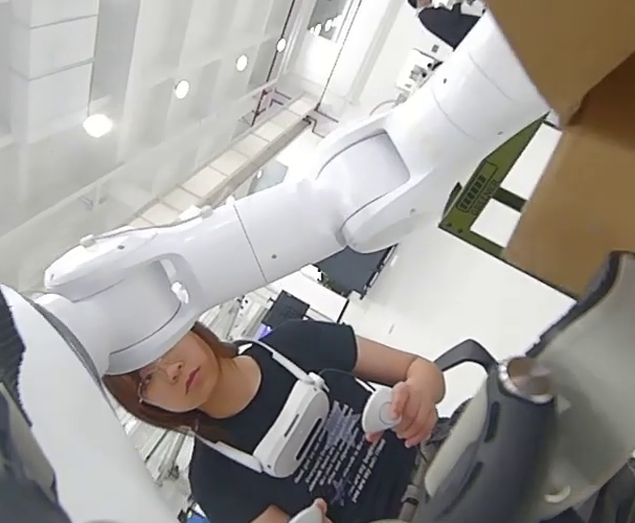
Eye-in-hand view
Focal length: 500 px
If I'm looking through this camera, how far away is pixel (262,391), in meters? It's about 0.880 m away.
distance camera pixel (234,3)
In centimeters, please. Maybe 515.2 cm.
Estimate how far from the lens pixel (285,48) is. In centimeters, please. That's 601.1 cm.
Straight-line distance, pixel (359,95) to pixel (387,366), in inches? Around 214.3 in, point to point.
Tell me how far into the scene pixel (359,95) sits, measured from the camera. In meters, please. Depth: 5.908 m.
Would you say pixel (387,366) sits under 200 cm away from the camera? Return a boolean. true
